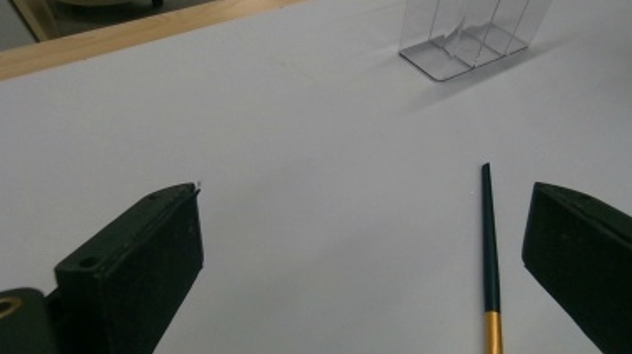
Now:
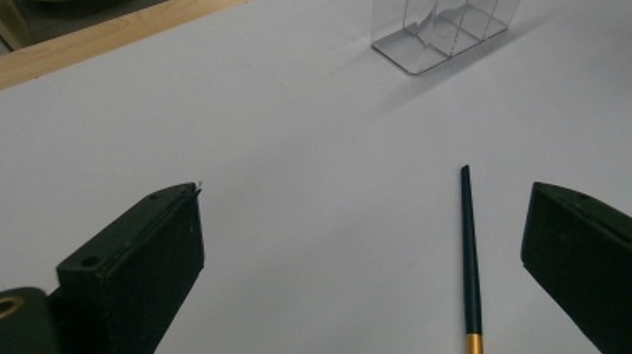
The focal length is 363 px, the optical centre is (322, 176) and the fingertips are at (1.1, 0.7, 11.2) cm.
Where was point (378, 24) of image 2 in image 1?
[406, 34]
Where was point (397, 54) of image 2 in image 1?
[423, 62]
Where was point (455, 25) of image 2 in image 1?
[479, 41]
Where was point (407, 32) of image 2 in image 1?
[433, 44]
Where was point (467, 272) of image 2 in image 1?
[486, 265]
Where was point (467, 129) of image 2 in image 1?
[488, 132]
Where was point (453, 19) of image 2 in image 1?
[477, 35]
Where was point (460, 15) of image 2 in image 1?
[484, 33]
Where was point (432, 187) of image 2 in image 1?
[453, 181]
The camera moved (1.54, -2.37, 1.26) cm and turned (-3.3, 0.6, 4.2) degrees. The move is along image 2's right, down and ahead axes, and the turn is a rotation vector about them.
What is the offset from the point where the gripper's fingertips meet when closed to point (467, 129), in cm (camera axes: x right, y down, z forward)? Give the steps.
Same point in image 1: (488, 132)
Lens distortion: small
Without the rotation = (488, 132) rotated by (3.3, -0.6, -4.2) degrees = (481, 99)
Shift in y = 99 − 129 = -30 px
Pixels from centre = 99 − 176 = -77 px
Depth = (focal length × move down − pixels from centre × move ahead) / shift = (363 × (-2.37) − (-77) × 1.26) / (-30) = (-860.31 − (-97.02)) / (-30) = -763.29 / (-30) = 25.4 cm
Right of the camera = (x − centre x) × depth / focal length = (467 − 322) × 25.4 / 363 = 10.1 cm
Down from the camera = (y − centre y) × depth / focal length = (129 − 176) × 25.4 / 363 = -3.3 cm
From the fingertips = (right, down, depth) − fingertips = (10.1, -3.3, 25.4) − (1.1, 0.7, 11.2) = (9.0, -4.0, 14.2) cm
Between the fingers? no
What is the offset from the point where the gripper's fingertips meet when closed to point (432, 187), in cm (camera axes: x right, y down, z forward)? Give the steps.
Same point in image 1: (453, 181)
Lens distortion: small
Without the rotation = (453, 181) rotated by (3.3, -0.6, -4.2) degrees = (448, 151)
Shift in y = 151 − 187 = -36 px
Pixels from centre = 151 − 176 = -25 px
Depth = (focal length × move down − pixels from centre × move ahead) / shift = (363 × (-2.37) − (-25) × 1.26) / (-36) = (-860.31 − (-31.5)) / (-36) = -828.81 / (-36) = 23.0 cm
Right of the camera = (x − centre x) × depth / focal length = (432 − 322) × 23.0 / 363 = 7.0 cm
Down from the camera = (y − centre y) × depth / focal length = (187 − 176) × 23.0 / 363 = 0.7 cm
From the fingertips = (right, down, depth) − fingertips = (7.0, 0.7, 23.0) − (1.1, 0.7, 11.2) = (5.9, 0.0, 11.8) cm
Between the fingers? no
